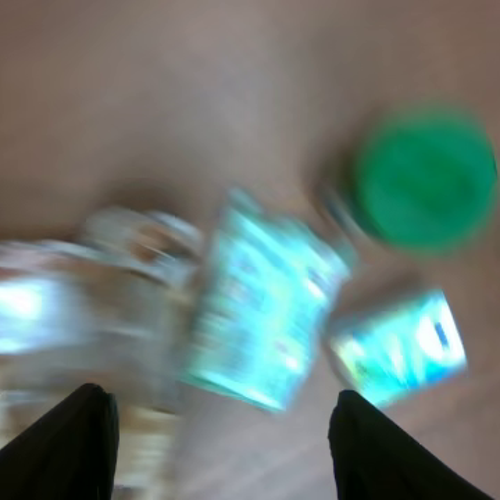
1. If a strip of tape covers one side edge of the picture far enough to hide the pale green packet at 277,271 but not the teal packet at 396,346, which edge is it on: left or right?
left
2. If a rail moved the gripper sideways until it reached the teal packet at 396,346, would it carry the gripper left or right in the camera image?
right
